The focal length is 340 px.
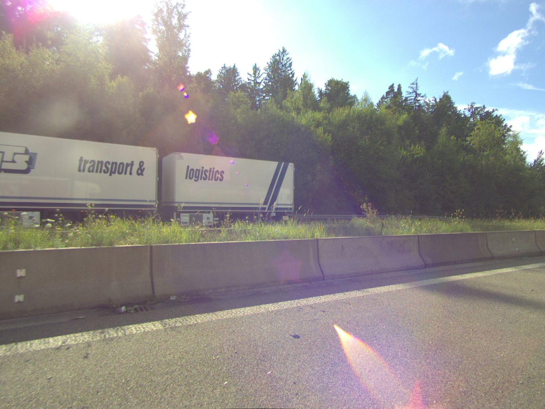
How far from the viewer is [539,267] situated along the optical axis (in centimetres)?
895

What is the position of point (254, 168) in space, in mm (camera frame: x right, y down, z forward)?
(-1036, -2009, 19417)

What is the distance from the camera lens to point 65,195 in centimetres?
1443

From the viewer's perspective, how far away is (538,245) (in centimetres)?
1297

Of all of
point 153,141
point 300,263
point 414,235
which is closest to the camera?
point 300,263

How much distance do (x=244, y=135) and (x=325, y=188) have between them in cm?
1180

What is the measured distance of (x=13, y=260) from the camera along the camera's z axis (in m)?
4.44

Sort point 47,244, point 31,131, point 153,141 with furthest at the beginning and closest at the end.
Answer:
point 153,141, point 31,131, point 47,244

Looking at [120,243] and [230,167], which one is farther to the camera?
[230,167]

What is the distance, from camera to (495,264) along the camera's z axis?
9.06 meters

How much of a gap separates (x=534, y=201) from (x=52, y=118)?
71448 mm

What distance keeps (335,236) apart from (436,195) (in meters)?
45.8

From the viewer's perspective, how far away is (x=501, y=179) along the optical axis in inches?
2207

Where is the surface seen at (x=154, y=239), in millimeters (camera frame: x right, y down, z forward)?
(-2047, 582, 5761)

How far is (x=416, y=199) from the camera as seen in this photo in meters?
45.5

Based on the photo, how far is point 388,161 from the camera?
125 feet

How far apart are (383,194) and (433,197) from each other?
40.2ft

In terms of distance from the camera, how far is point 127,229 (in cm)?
632

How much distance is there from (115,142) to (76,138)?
339cm

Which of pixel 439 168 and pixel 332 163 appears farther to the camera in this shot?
pixel 439 168

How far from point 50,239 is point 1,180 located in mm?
10996

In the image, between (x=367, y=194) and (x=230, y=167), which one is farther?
(x=367, y=194)

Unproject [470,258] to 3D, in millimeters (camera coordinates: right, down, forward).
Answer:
(6013, 1571, 10354)
